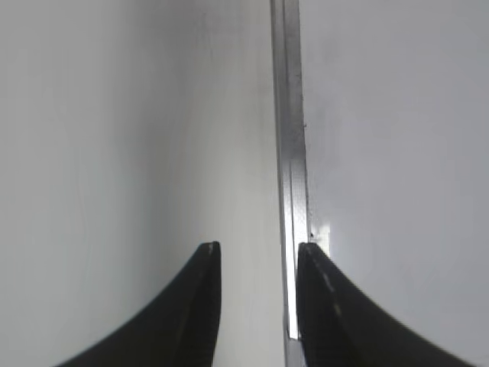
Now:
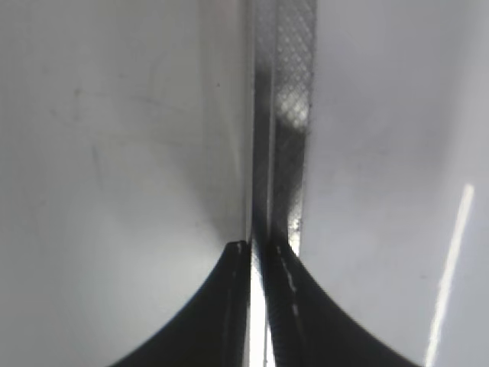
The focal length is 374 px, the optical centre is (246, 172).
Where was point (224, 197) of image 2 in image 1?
[285, 79]
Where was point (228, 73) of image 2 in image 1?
[286, 30]
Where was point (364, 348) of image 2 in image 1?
on the gripper
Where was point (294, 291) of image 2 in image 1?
on the gripper
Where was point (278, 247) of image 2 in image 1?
on the gripper
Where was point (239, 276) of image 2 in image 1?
on the gripper
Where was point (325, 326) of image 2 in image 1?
on the gripper
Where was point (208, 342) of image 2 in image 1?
on the gripper
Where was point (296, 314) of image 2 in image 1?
on the gripper
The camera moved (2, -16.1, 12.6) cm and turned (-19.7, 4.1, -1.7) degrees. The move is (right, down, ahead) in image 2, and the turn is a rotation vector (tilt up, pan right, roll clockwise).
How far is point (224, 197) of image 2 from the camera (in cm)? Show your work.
In image 1: (285, 79)
Lens distortion: small
Corrected for the turn = (285, 79) rotated by (19.7, -4.1, 1.7) degrees = (267, -75)
Shift in y = -75 - 197 = -272 px
Pixels from centre = -75 - 172 = -247 px
Depth = (focal length · move down - pixels from centre · move ahead) / shift = (374 · (-16.1) - (-247) · 12.6) / (-272) = (-6021.4 - (-3112.2)) / (-272) = -2909.2 / (-272) = 10.7 cm
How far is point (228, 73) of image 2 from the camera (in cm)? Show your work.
In image 1: (286, 30)
Lens distortion: small
Corrected for the turn = (286, 30) rotated by (19.7, -4.1, 1.7) degrees = (272, -144)
Shift in y = -144 - 73 = -217 px
Pixels from centre = -144 - 172 = -316 px
Depth = (focal length · move down - pixels from centre · move ahead) / shift = (374 · (-16.1) - (-316) · 12.6) / (-217) = (-6021.4 - (-3981.6)) / (-217) = -2039.8 / (-217) = 9.4 cm
